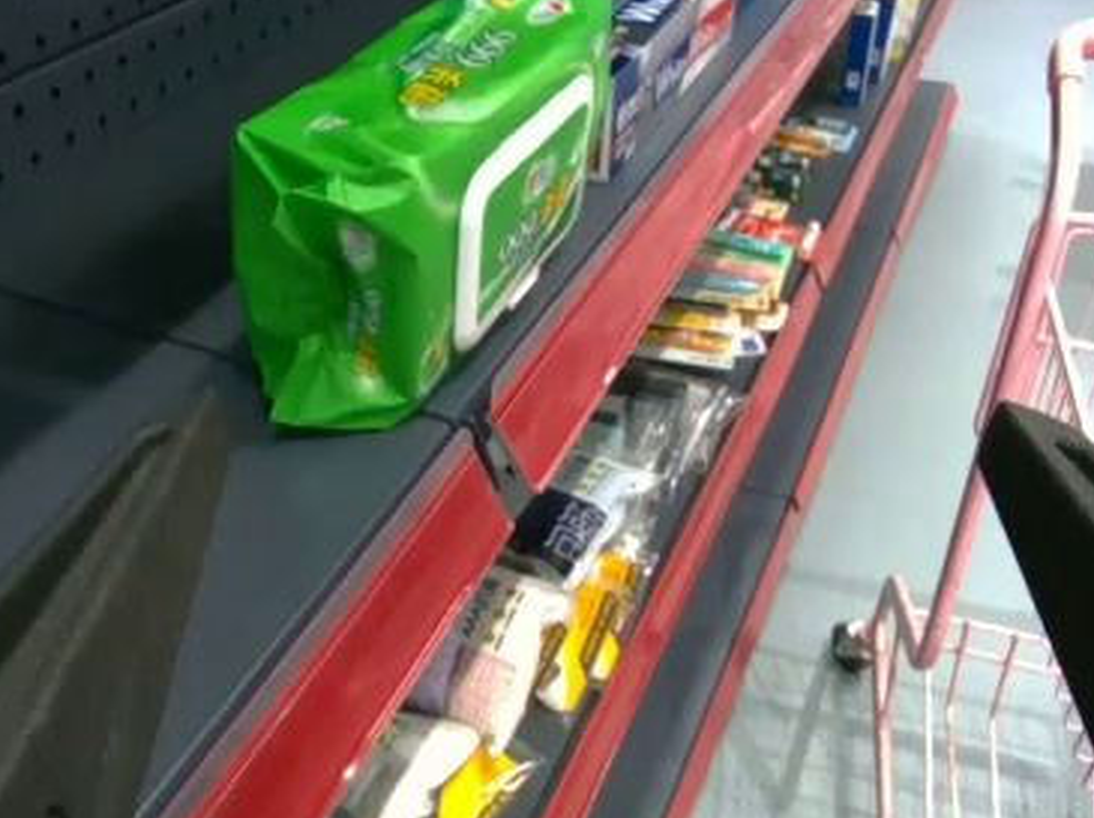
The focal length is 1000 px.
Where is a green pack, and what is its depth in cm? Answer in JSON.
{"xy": [409, 169], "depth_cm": 29.6}
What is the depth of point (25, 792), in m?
0.08
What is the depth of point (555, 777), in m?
0.73
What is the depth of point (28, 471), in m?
0.35
